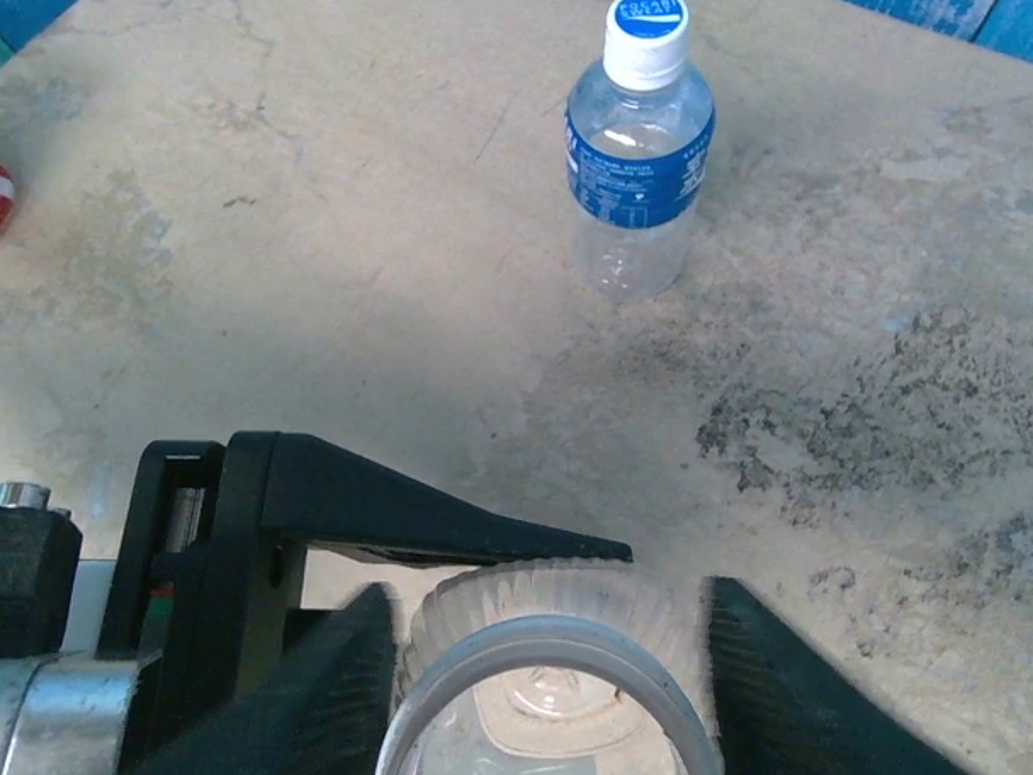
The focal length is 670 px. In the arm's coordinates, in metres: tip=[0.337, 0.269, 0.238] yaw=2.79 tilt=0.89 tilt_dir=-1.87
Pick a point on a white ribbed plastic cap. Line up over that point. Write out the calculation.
White ribbed plastic cap: at (559, 583)
Going straight down, the gripper lands at: (559, 623)
Gap right in the image: about -0.001 m
Gap up in the image: about 0.009 m
Image right, in the arm's axes = (cos(yaw), sin(yaw)) = (cos(2.79), sin(2.79)) = (-0.939, 0.344)
Image up, in the arm's axes = (-sin(yaw), cos(yaw)) = (-0.344, -0.939)
Move = gap right * image right + gap up * image up = -0.001 * (-0.939, 0.344) + 0.009 * (-0.344, -0.939) = (-0.002, -0.009) m
Goal = tip + move = (0.337, 0.269) + (-0.002, -0.009) = (0.335, 0.260) m
Distance to move = sqrt((-0.002)^2 + (-0.009)^2) = 0.009 m
Lined up before moving (within 0.02 m)? 0.009 < 0.02, so yes
